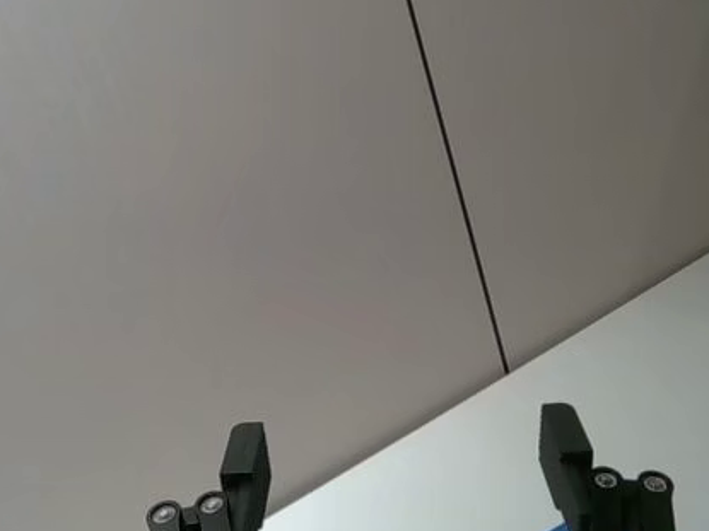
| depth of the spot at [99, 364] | 46.3cm. |
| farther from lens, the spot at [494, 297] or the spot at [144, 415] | The spot at [494, 297]. |
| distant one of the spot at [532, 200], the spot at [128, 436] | The spot at [532, 200]. |
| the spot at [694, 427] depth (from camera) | 48.2cm. |
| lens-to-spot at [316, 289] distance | 51.8cm. |
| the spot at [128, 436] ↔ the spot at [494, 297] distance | 31.3cm. |
